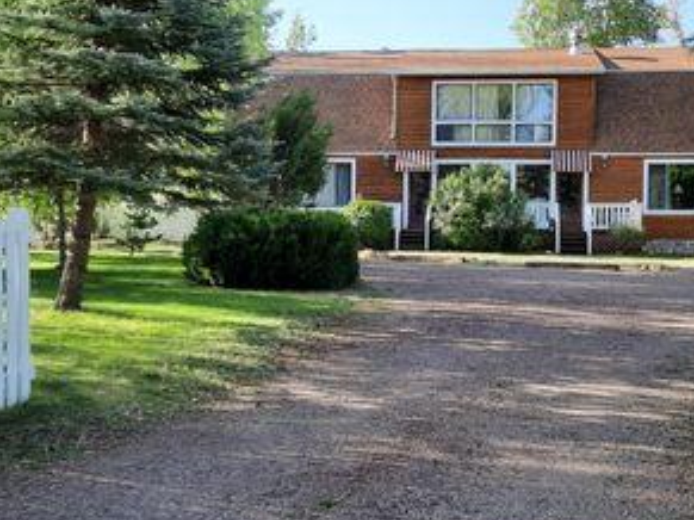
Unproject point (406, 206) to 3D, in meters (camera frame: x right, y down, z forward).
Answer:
(1.79, -1.60, 35.10)

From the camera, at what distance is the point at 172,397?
29.0ft

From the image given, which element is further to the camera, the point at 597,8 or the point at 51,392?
the point at 597,8

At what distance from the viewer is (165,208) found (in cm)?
1583

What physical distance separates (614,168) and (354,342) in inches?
919

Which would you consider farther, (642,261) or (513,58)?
(513,58)

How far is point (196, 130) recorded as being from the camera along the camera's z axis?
14.7 meters

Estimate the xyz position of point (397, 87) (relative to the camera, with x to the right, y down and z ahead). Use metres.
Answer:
(1.51, -5.19, 35.26)

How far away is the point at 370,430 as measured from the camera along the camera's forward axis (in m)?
7.78

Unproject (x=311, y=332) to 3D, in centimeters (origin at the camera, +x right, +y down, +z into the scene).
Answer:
(-39, 79, 1272)

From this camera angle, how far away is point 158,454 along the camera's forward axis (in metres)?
7.03

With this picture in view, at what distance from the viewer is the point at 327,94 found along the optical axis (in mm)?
36605

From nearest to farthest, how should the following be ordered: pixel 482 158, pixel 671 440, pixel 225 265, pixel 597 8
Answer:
pixel 671 440
pixel 225 265
pixel 482 158
pixel 597 8

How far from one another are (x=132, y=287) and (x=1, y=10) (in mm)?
4966

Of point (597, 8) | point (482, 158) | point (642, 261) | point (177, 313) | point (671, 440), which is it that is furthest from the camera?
point (597, 8)

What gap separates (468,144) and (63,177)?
22.4 meters

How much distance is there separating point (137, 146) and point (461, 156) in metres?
21.3

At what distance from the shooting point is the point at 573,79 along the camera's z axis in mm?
34228

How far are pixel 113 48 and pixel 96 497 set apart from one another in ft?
30.7

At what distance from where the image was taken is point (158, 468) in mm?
6667

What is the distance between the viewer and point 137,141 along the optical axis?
14.7 m

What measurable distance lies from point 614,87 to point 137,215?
60.3 feet

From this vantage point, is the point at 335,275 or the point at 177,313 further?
the point at 335,275
